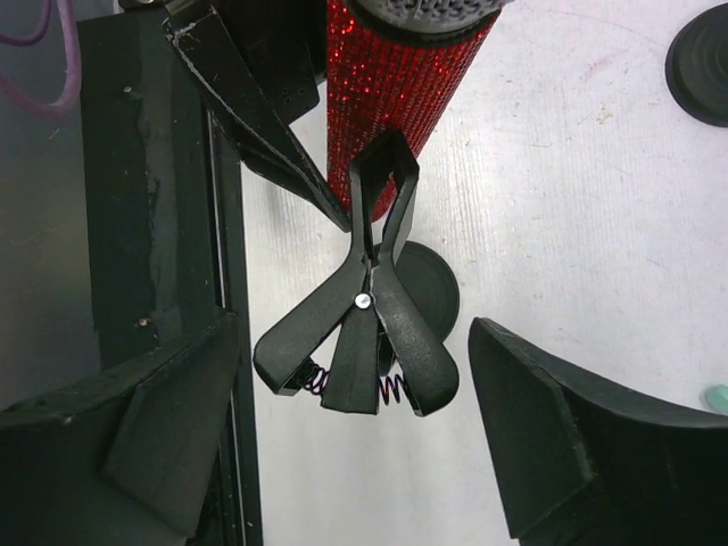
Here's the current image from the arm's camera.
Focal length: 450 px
From the viewpoint of this photo, the spot at (x=651, y=69) is 40.6 centimeters away.
As the crow flies, the spot at (x=421, y=329) to the spot at (x=579, y=126) is 38.2 centimeters.
The spot at (x=421, y=329) is at a depth of 11.2 centimeters.
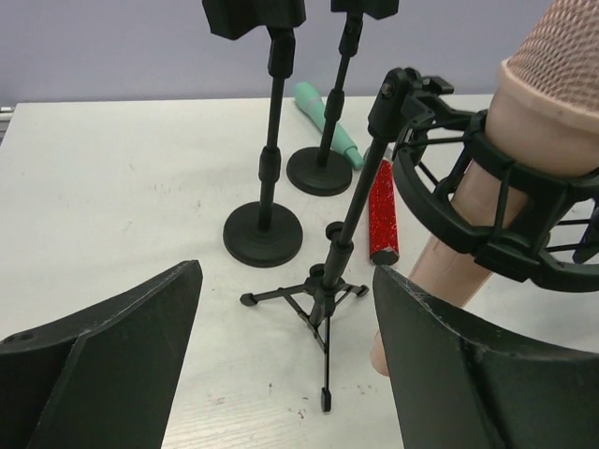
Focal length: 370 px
From the viewpoint of this photo, the spot at (x=469, y=321) is 8.8 centimeters away.
As the crow flies, the spot at (x=206, y=244) to the spot at (x=274, y=341) is 16.3 centimeters.
The spot at (x=274, y=341) is at a depth of 41.7 centimeters.
